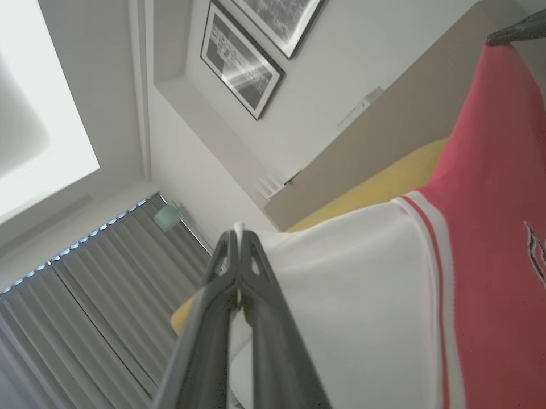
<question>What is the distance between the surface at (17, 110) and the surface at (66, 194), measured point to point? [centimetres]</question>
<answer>About 120.8 centimetres apart.</answer>
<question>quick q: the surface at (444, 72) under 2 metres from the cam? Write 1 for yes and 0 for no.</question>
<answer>1</answer>
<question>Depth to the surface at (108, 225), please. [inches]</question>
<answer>About 127.6 inches from the camera.</answer>
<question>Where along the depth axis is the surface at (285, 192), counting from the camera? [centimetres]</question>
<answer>It's roughly 170.1 centimetres from the lens.</answer>
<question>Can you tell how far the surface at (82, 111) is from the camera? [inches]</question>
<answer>Around 77.5 inches.</answer>
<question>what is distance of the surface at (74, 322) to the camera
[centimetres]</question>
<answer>The depth is 275.1 centimetres.</answer>
